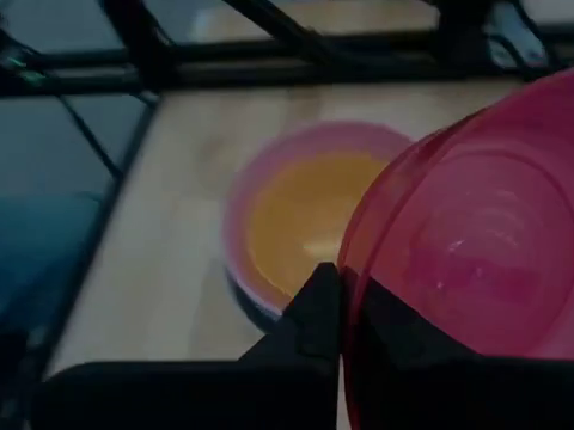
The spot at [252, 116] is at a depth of 0.46 m.
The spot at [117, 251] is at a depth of 0.38 m.
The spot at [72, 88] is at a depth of 0.54 m.
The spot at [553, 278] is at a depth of 0.14 m.
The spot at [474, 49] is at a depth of 0.41 m.
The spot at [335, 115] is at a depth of 0.44 m.
